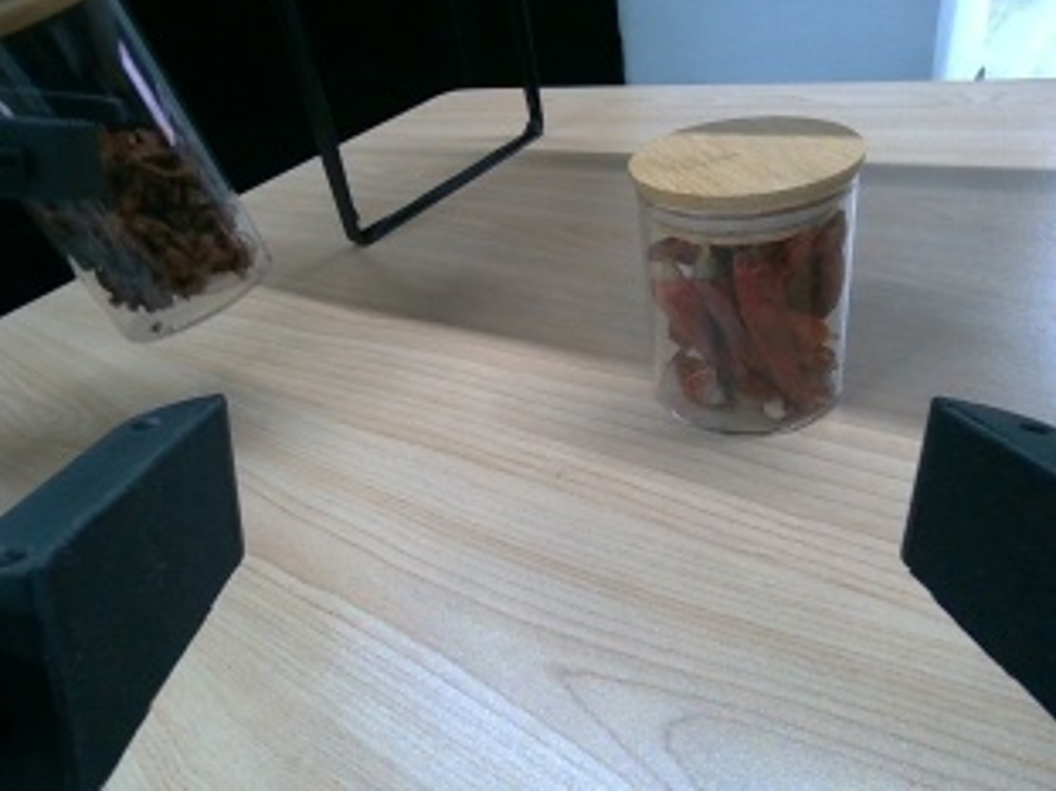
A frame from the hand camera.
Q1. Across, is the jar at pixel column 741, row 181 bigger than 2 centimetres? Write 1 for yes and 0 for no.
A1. 1

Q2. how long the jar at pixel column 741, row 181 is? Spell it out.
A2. eight centimetres

